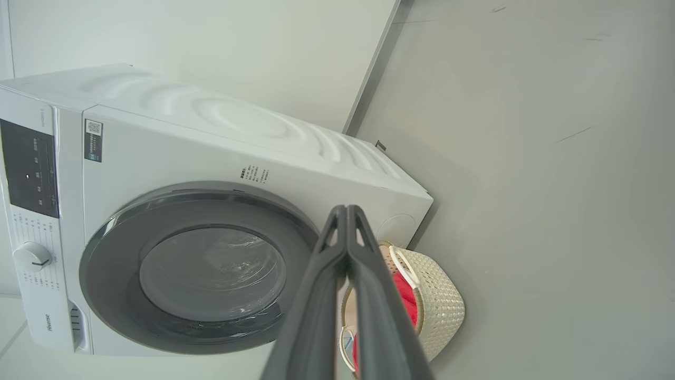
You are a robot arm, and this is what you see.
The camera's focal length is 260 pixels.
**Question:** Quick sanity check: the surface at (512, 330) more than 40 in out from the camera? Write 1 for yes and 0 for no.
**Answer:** 0

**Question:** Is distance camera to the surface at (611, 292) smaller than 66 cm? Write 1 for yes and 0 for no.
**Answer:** 1

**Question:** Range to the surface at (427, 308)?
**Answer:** ~39.0 cm

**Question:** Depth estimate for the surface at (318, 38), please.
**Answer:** ~81.6 cm

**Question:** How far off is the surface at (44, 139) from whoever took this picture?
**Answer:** ~32.9 cm

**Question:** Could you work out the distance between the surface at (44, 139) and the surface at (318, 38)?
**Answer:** ~72.2 cm

